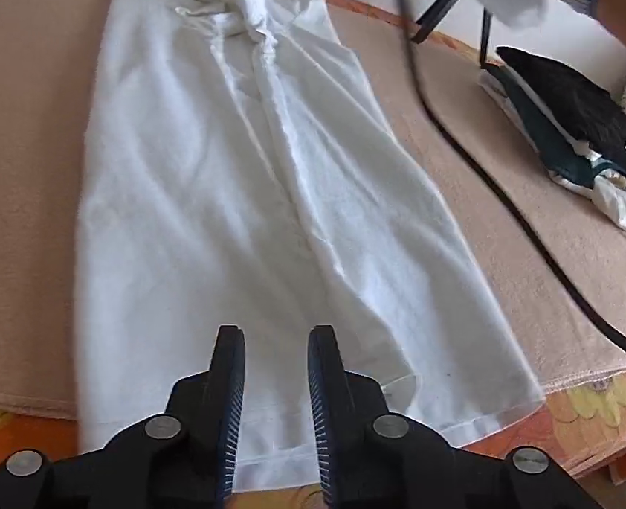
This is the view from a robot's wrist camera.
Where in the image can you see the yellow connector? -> Not visible
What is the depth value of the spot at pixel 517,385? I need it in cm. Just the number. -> 20.6
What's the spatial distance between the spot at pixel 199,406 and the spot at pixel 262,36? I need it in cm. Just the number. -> 34.5
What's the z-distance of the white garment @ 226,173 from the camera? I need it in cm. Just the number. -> 23.9
